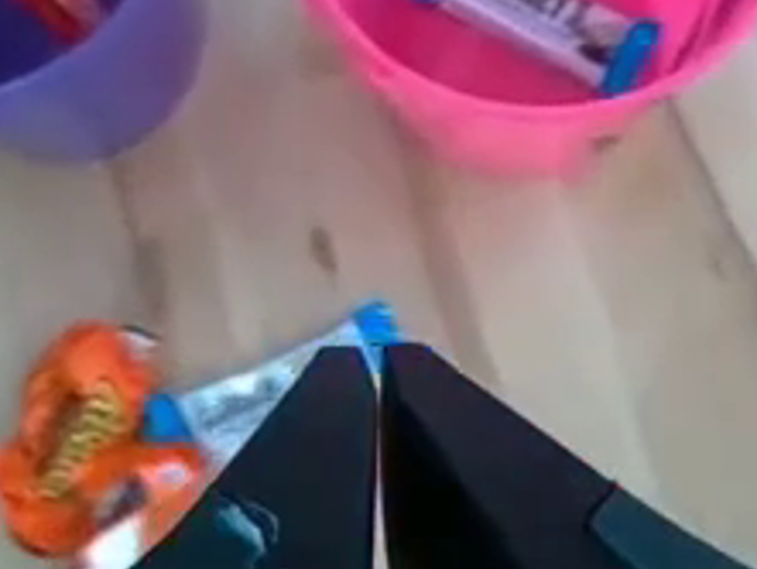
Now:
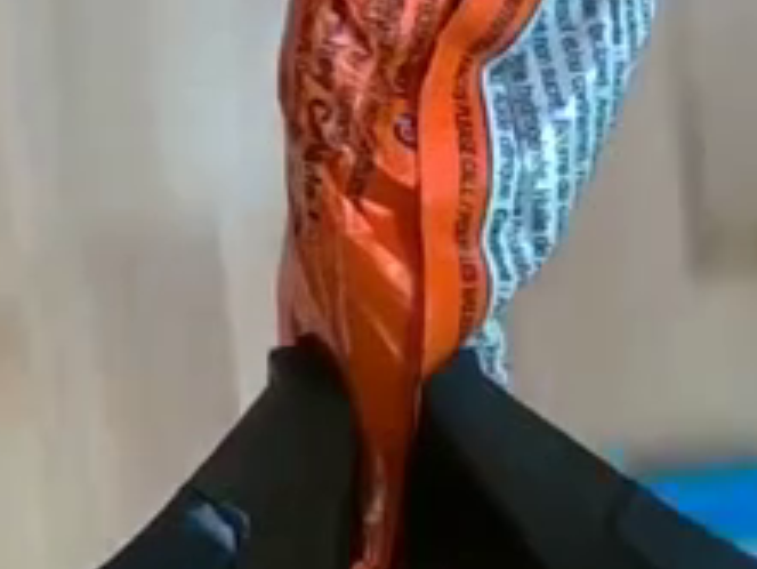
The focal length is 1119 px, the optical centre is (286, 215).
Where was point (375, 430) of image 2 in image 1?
on the gripper
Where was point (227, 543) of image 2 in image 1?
on the gripper
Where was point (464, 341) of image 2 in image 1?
moved
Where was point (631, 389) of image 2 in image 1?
out of view
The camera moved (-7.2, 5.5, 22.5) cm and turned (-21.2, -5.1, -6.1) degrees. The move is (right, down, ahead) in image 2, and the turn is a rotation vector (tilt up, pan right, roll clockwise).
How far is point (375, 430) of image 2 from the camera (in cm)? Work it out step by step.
In image 1: it moves with the camera, so can't triangulate
Depth by eye ≈ 9.2 cm
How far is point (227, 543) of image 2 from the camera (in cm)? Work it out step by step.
In image 1: it moves with the camera, so can't triangulate
Depth by eye ≈ 6.7 cm
